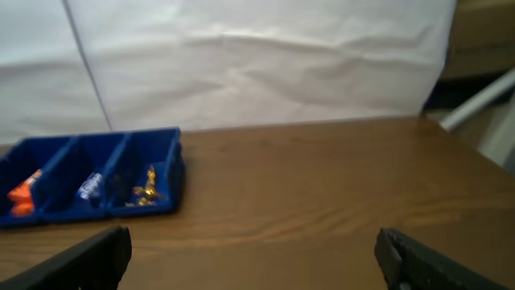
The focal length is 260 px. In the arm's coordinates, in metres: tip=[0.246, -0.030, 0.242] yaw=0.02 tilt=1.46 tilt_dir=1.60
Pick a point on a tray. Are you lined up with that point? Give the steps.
Tray: pixel (97, 211)
Going straight down, the gripper lands: below the image
Error right in the image ~ -0.251 m
Error up in the image ~ 0.199 m
Image right, in the arm's axes = (cos(yaw), sin(yaw)) = (cos(0.02), sin(0.02)) = (1.000, 0.020)
Image up, in the arm's axes = (-sin(yaw), cos(yaw)) = (-0.020, 1.000)
Move = error right * image right + error up * image up = -0.251 * (1.000, 0.020) + 0.199 * (-0.020, 1.000) = (-0.255, 0.194) m
Goal = tip + move = (0.246, -0.030) + (-0.255, 0.194) = (-0.009, 0.164) m
Distance to move = sqrt((-0.255)**2 + 0.194**2) = 0.320 m
Lined up (within 0.02 m)? 0.320 >= 0.02, so no
